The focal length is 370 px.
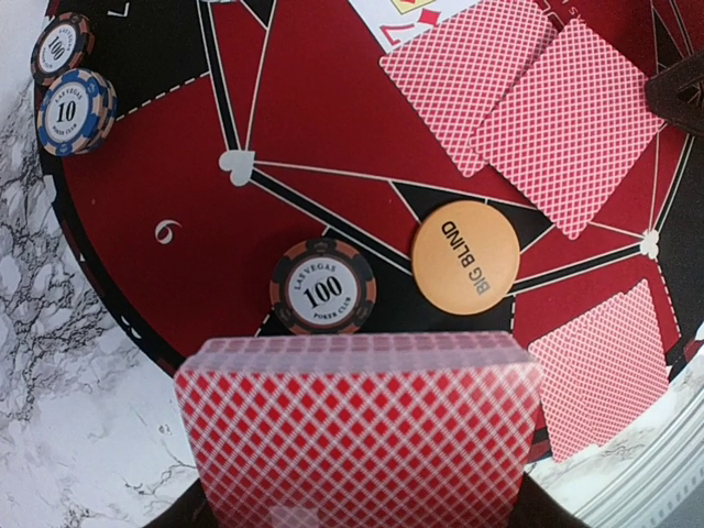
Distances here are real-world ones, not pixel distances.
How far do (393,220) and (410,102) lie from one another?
5.0cm

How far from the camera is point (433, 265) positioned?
151 millimetres

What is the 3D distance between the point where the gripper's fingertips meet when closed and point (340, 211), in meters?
0.096

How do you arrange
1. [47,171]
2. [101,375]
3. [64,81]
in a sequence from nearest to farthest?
[64,81]
[47,171]
[101,375]

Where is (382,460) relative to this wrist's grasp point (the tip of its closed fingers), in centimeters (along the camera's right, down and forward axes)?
(0.3, -2.1, -3.5)

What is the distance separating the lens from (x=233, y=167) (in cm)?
14.5

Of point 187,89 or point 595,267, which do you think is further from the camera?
point 595,267

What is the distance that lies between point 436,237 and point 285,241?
6.2 cm

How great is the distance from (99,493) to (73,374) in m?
0.093

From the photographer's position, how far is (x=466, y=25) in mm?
136

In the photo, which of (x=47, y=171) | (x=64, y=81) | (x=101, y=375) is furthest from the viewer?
(x=101, y=375)

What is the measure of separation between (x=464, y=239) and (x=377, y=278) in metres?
0.040

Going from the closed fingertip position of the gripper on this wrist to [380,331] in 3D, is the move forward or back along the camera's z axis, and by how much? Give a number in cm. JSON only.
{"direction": "forward", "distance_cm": 6.6}

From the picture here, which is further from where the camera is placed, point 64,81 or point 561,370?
point 561,370

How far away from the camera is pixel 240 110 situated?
0.461 feet

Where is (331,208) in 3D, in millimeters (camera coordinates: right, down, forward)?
(-11, -26, 149)

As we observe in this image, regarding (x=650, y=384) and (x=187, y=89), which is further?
(x=650, y=384)

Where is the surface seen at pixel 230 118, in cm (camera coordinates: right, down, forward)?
(-5.4, -6.4, 14.1)

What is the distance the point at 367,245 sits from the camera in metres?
0.152

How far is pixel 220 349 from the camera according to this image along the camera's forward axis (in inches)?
2.48

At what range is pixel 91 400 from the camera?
0.164m

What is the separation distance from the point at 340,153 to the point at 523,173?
77 mm

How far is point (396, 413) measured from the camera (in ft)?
0.183

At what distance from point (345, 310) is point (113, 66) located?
6.26 inches

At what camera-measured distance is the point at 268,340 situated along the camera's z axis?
6.7 cm

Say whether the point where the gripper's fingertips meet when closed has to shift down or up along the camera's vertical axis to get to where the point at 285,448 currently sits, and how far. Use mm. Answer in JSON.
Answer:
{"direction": "up", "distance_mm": 23}

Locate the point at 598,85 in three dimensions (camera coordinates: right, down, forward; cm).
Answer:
(10.8, -8.4, 12.9)
